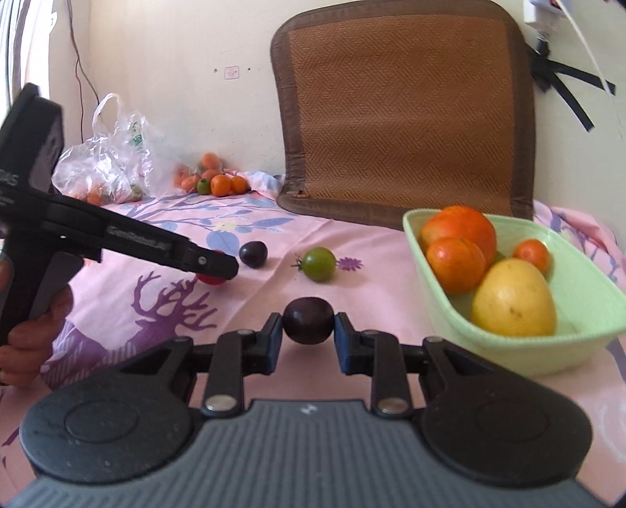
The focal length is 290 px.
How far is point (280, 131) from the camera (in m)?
0.471
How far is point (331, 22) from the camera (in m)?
0.332
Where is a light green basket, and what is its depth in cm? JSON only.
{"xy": [542, 353], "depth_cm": 10.8}
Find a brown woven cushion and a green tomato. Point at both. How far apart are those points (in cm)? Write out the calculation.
Brown woven cushion: at (407, 106), depth: about 35.1 cm
Green tomato: at (318, 263), depth: about 23.7 cm
Gap across the image: about 24.6 cm
Depth gap = 35.1 - 23.7 = 11.4 cm
Total distance = sqrt(gap across the image^2 + depth gap^2) = sqrt(24.6^2 + 11.4^2) = 27.1 cm
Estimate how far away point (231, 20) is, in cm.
39.4
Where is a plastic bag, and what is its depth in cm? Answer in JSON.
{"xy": [129, 163], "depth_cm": 47.3}
